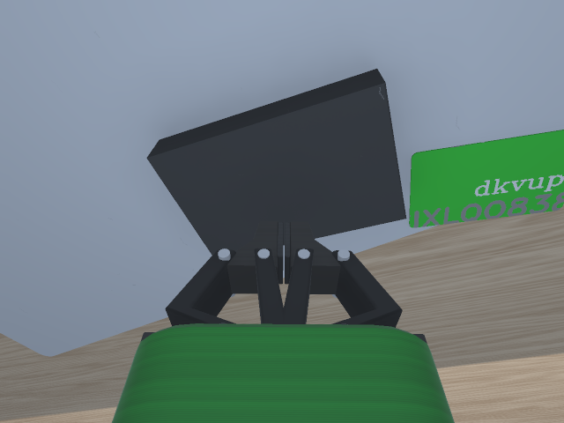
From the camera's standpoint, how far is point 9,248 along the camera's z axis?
0.24m

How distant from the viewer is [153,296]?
0.27 meters

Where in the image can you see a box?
[289,165]

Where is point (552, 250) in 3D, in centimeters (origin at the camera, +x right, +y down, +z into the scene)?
(17.8, 2.6, 22.2)

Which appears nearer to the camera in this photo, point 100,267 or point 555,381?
point 100,267

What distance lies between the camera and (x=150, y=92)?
16.6 cm

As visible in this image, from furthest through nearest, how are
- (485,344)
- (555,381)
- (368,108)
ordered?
1. (555,381)
2. (485,344)
3. (368,108)

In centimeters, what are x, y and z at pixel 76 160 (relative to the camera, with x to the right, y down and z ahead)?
(-11.7, -2.9, 19.2)

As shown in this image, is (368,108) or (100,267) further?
(100,267)

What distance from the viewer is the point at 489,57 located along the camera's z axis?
0.15 metres

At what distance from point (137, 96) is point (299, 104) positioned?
0.08 meters

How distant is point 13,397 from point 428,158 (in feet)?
1.74

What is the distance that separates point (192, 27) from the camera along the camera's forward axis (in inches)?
5.77

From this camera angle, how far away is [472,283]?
246 millimetres

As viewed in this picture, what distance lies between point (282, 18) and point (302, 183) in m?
0.07

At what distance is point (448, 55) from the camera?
5.88 inches

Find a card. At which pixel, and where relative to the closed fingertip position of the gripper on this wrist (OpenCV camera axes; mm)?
(487, 180), offset (113, -29, 37)

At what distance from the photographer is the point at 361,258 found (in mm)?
234
